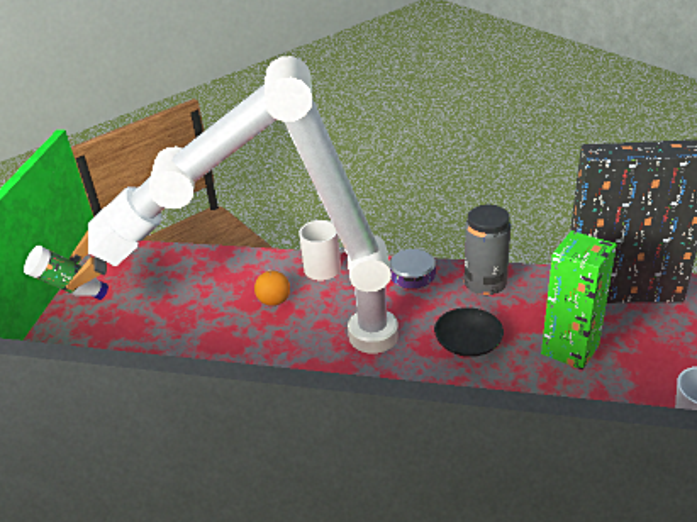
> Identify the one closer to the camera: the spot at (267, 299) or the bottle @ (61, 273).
Between the spot at (267, 299) and the bottle @ (61, 273), the one more in the foreground is the bottle @ (61, 273).
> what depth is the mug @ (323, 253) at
In this image, the depth of the mug @ (323, 253) is roughly 1.46 m.
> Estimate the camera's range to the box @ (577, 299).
Seen from the camera, the box @ (577, 299) lies at a depth of 1.20 m.
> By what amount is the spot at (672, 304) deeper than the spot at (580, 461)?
The range offset of the spot at (672, 304) beyond the spot at (580, 461) is 0.74 m.
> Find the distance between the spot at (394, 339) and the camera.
The spot at (394, 339) is at a depth of 1.33 m.
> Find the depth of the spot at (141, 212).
The photo places the spot at (141, 212) at a depth of 1.14 m.
